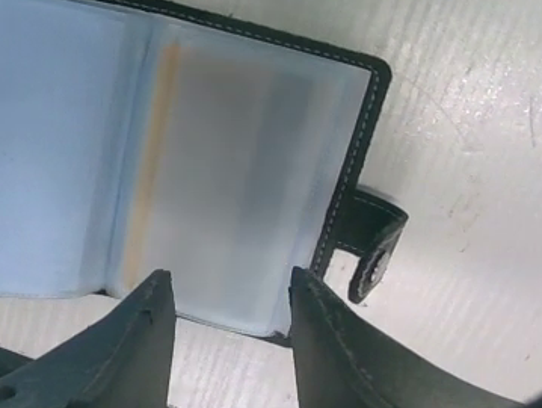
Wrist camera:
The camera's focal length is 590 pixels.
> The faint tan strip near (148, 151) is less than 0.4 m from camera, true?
Yes
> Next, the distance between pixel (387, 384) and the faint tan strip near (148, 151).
About 0.128 m
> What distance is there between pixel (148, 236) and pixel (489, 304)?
About 0.120 m
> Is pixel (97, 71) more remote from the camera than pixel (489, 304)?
No
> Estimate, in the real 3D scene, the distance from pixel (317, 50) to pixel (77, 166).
About 0.082 m
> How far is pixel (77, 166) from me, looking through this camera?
About 0.181 m
